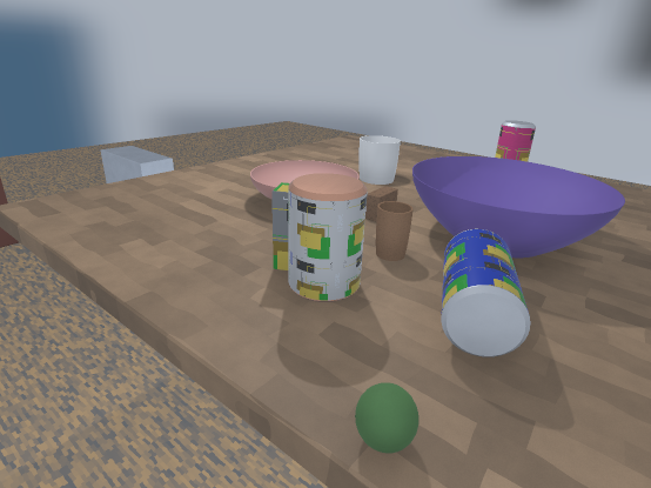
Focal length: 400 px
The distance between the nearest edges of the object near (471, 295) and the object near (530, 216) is 1 in.
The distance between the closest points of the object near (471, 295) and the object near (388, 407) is 3 in.
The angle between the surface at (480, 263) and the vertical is 78 deg.
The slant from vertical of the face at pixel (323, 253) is 0 deg.
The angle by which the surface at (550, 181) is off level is 62 deg.
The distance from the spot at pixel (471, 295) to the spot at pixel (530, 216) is 6 in.
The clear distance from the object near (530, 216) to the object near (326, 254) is 4 in.
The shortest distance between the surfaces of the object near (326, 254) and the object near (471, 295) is 3 in.
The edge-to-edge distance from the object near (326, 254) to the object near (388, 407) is 5 in.
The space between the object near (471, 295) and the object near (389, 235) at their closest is 2 in.
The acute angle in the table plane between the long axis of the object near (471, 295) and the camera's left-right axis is 73 deg.
